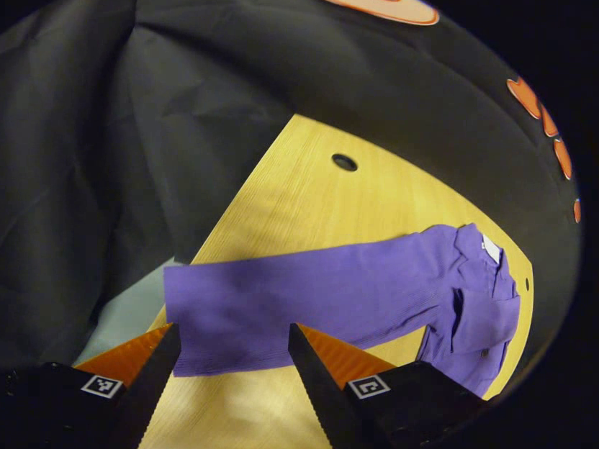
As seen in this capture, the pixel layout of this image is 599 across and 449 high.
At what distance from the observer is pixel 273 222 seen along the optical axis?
0.955 feet

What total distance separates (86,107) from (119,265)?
595 mm

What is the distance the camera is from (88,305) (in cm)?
42.7

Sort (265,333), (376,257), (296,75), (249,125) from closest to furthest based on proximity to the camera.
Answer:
(265,333) → (376,257) → (296,75) → (249,125)

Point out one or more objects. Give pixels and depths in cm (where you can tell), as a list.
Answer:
- purple button-front shirt (466, 301)
- light wooden table (308, 200): 33.5 cm
- black cloth wall (62, 186): 26.6 cm

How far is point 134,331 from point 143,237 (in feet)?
1.420

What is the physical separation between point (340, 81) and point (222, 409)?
63.8 cm

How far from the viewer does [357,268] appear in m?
0.287

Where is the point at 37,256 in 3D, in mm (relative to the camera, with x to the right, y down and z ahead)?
(-498, 66, 220)

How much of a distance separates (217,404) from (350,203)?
349 mm

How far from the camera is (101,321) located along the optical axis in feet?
1.878

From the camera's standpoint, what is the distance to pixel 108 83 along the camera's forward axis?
0.297 metres

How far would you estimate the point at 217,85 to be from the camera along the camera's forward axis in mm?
451

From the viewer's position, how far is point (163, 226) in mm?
697

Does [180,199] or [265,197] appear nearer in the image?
[265,197]

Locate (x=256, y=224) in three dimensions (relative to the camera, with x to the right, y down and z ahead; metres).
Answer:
(-0.053, 0.000, 0.280)

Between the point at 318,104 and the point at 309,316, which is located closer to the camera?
the point at 309,316

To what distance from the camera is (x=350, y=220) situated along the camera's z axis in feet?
1.113
